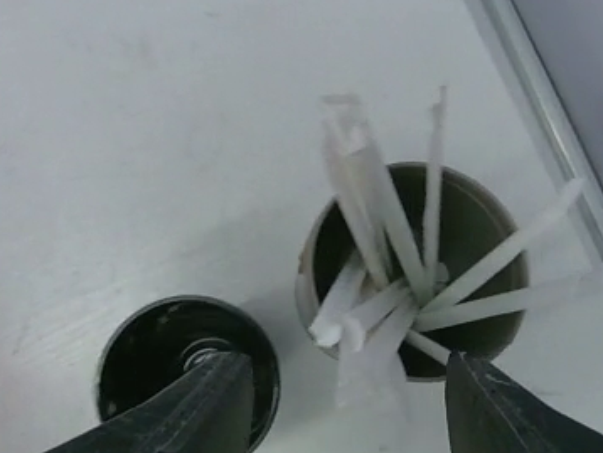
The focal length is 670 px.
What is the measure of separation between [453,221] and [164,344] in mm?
168

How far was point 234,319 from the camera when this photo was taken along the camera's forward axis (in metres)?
0.330

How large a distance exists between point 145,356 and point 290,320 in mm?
123

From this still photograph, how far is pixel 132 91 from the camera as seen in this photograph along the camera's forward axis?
1.527ft

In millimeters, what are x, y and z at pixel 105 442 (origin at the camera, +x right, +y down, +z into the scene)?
(-25, 28, 86)

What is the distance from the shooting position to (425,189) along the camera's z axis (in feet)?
1.067

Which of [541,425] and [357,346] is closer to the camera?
[541,425]

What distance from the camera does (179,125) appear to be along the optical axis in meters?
0.464

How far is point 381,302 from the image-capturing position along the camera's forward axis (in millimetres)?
316

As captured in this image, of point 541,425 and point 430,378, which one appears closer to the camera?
point 541,425

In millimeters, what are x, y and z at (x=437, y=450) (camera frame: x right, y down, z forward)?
(93, 153, 444)

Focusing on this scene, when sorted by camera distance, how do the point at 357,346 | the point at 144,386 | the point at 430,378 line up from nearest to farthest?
1. the point at 357,346
2. the point at 430,378
3. the point at 144,386

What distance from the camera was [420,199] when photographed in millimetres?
334

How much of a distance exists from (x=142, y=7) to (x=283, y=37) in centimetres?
10.0

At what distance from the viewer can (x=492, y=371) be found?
0.378 ft

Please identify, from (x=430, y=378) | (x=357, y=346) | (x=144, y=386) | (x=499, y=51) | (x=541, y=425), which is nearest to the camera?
(x=541, y=425)

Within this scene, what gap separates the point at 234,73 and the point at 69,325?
0.204 m

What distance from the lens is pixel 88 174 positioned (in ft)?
1.496

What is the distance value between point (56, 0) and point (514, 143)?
0.338 m

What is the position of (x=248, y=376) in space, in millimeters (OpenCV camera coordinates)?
(-11, 31, 138)

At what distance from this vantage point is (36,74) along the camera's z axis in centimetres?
46.3

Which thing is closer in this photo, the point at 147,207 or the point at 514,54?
the point at 147,207

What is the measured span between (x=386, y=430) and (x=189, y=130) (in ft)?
0.804
